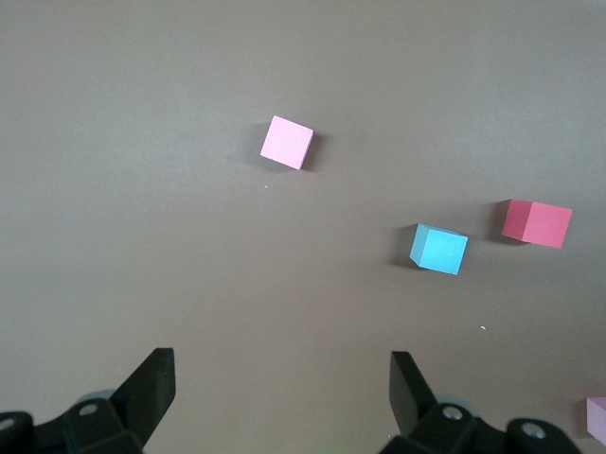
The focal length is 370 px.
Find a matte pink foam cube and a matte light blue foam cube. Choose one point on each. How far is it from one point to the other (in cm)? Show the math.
Matte pink foam cube: at (289, 139), depth ≈ 52.3 cm
Matte light blue foam cube: at (438, 248), depth ≈ 54.2 cm
Gap across the image ≈ 27.0 cm
Depth gap = 54.2 - 52.3 = 1.9 cm
Straight-line distance = √(gap across the image² + depth gap²) = √(27.0² + 1.9²) = 27.1 cm
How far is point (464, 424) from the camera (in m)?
0.100
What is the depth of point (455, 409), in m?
0.105
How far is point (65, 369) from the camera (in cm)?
66.0
